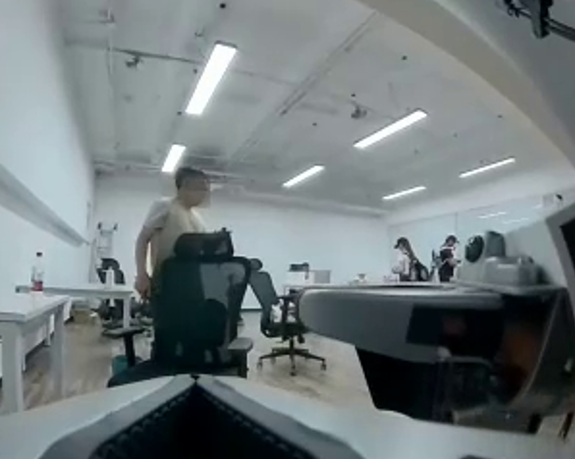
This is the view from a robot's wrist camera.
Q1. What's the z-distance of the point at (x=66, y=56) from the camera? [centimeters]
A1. I'd say 207.9 centimeters.

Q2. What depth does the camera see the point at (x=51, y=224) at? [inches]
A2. Estimated at 101.0 inches.

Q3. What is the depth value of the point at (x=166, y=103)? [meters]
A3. Maybe 3.669 meters.

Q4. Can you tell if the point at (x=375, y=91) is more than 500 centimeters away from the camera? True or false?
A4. False

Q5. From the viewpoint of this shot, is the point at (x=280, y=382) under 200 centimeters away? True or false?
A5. False

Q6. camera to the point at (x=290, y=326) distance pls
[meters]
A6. 2.849 meters, roughly.

